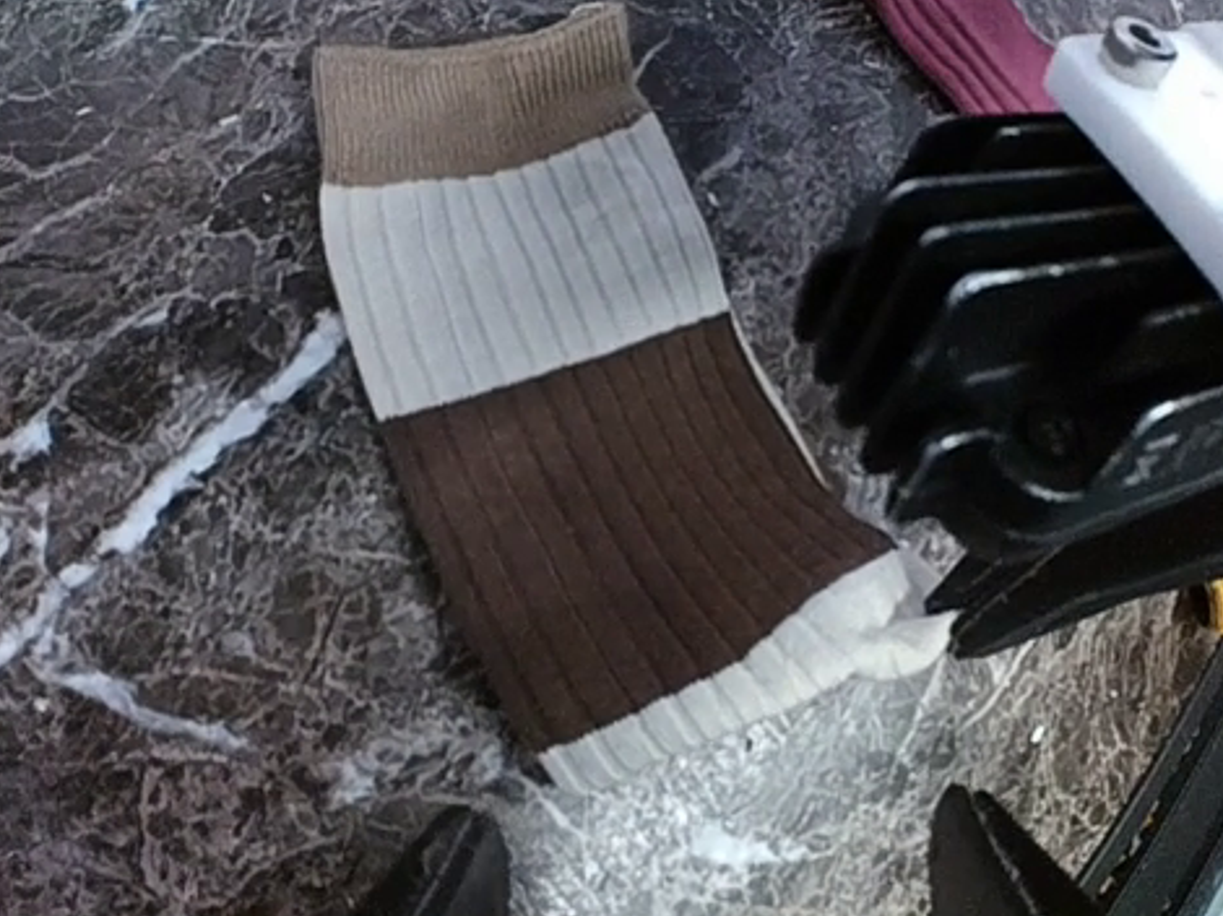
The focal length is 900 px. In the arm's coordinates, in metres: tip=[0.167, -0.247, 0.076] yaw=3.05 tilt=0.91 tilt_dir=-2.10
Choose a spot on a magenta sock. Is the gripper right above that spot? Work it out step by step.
Magenta sock: at (961, 27)
Where the gripper would land: (531, 789)
Gap right in the image ~ 0.130 m
Gap up in the image ~ 0.222 m
Image right, in the arm's axes = (cos(yaw), sin(yaw)) = (cos(3.05), sin(3.05)) = (-0.996, 0.091)
Image up, in the arm's axes = (-sin(yaw), cos(yaw)) = (-0.091, -0.996)
Move = gap right * image right + gap up * image up = 0.130 * (-0.996, 0.091) + 0.222 * (-0.091, -0.996) = (-0.150, -0.209) m
Goal = tip + move = (0.167, -0.247) + (-0.150, -0.209) = (0.017, -0.456) m
Length of the move = sqrt((-0.150)**2 + (-0.209)**2) = 0.257 m
Lined up (within 0.02 m)? 0.257 >= 0.02, so no
